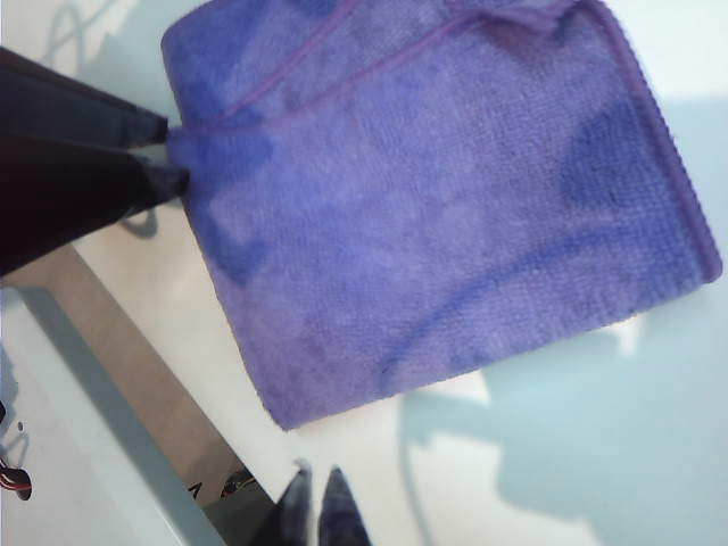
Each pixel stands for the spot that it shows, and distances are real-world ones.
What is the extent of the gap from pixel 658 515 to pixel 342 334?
115 mm

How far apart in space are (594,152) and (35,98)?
171mm

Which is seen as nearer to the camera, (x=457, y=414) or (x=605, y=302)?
(x=605, y=302)

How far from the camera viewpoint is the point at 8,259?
0.479 ft

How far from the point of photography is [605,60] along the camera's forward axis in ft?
0.489

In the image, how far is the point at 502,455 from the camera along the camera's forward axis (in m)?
0.183

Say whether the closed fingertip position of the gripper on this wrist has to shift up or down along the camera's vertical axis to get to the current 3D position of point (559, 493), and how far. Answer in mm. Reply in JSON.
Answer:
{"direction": "down", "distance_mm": 37}

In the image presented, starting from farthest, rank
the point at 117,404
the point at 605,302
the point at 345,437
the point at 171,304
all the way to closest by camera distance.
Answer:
the point at 117,404, the point at 171,304, the point at 345,437, the point at 605,302

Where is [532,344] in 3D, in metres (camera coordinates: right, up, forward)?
(0.050, -0.022, 0.159)

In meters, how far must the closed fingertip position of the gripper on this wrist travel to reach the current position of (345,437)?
0.122

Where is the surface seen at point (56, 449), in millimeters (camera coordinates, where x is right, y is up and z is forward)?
(-188, -107, 311)

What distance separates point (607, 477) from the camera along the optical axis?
16.7 centimetres

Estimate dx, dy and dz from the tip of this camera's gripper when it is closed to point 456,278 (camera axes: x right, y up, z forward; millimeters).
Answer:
(37, 35, 71)

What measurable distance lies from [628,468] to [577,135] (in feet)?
0.343

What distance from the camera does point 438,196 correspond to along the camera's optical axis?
6.66 inches

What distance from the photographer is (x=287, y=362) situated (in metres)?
0.199

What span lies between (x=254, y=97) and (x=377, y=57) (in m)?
0.058

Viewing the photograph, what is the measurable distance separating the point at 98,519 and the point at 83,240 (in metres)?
0.158

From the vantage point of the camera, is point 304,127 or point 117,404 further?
point 117,404

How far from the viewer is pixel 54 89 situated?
0.165 metres

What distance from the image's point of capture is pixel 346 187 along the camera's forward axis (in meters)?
0.184

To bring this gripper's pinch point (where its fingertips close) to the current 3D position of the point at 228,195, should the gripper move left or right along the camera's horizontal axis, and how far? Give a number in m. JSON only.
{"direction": "left", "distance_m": 0.048}

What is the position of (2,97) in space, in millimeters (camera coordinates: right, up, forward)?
(-112, 53, 157)

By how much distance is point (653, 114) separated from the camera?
14.7 cm

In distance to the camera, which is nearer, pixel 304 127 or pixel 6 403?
pixel 304 127

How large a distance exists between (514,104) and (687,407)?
10.5 centimetres

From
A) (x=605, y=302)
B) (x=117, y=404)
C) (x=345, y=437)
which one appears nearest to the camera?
(x=605, y=302)
